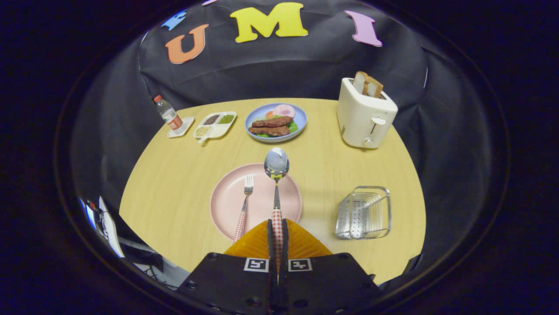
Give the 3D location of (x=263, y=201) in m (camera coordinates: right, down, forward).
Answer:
(-0.044, 0.102, 0.292)

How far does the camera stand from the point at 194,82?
57.8 centimetres

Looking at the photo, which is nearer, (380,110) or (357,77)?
(380,110)

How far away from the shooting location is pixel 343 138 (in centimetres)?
40.9

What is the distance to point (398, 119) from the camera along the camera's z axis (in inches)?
24.58

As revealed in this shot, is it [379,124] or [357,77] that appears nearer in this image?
[379,124]

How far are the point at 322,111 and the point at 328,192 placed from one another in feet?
1.209

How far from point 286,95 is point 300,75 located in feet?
0.501

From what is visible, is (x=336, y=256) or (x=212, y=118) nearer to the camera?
(x=336, y=256)

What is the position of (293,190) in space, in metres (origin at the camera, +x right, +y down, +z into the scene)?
(0.021, 0.071, 0.292)

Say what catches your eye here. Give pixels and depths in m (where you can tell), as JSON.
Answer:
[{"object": "cream toaster", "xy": [364, 116], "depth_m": 0.274}, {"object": "water bottle", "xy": [168, 113]}, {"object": "white divided tray", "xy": [215, 124], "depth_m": 0.465}, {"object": "spoon", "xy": [276, 175]}, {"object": "pink plate", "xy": [227, 197], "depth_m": 0.297}, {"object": "fork", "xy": [243, 210], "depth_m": 0.267}]

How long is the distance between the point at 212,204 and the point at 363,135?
16.32 inches

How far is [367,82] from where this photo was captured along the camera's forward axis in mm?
267

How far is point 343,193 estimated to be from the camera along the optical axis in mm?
294

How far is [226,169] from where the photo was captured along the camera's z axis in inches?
14.20

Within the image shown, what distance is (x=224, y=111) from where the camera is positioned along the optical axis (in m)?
0.551

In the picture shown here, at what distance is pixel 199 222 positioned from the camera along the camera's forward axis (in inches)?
10.27

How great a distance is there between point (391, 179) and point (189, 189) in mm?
563
